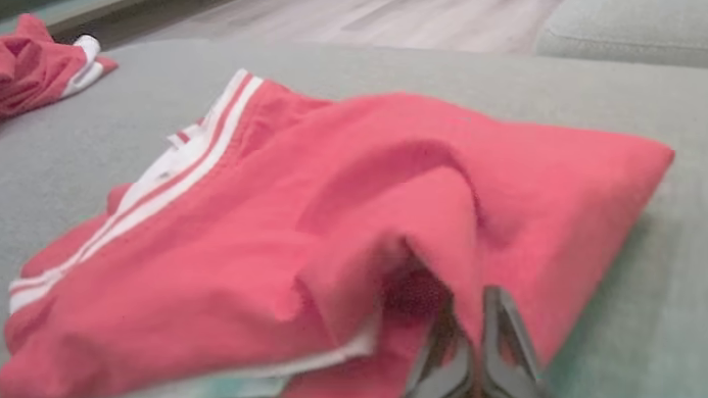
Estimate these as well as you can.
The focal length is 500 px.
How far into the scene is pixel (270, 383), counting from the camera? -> 6.0 inches, roughly.
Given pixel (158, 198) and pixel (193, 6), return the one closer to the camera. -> Pixel (158, 198) is closest.
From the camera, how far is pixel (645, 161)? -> 5.9 inches from the camera.
